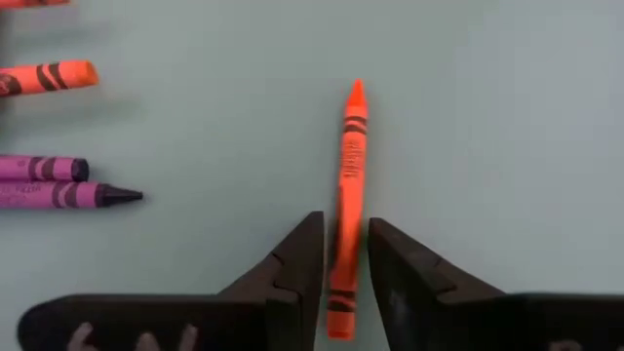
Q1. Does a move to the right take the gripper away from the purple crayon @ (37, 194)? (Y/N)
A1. Y

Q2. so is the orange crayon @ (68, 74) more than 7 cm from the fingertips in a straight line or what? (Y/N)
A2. Y

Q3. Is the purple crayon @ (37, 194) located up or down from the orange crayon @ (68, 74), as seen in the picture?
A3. down

